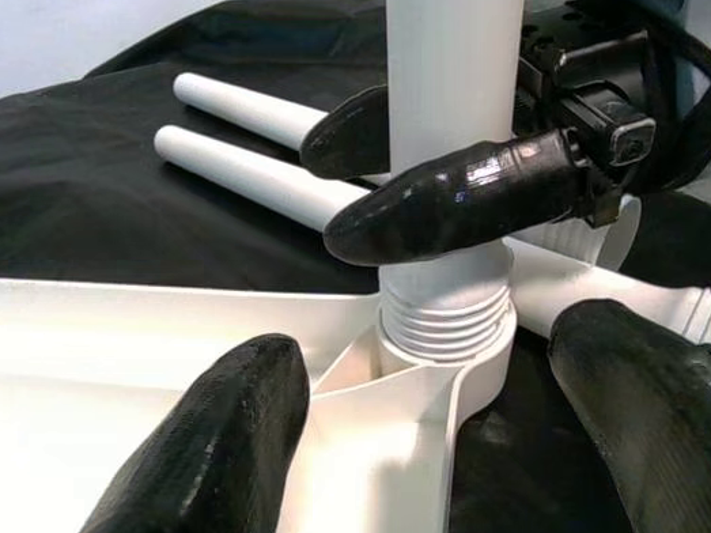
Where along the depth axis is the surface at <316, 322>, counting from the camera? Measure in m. Roughly 0.216 m.
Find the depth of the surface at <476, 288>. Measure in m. Roughly 0.168 m.
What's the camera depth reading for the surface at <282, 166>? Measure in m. Roughly 0.293 m.
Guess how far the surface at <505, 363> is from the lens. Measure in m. Roughly 0.190 m.
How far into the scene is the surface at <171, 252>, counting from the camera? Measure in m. Roughly 0.277 m.
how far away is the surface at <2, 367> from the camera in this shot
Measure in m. Roughly 0.227 m.
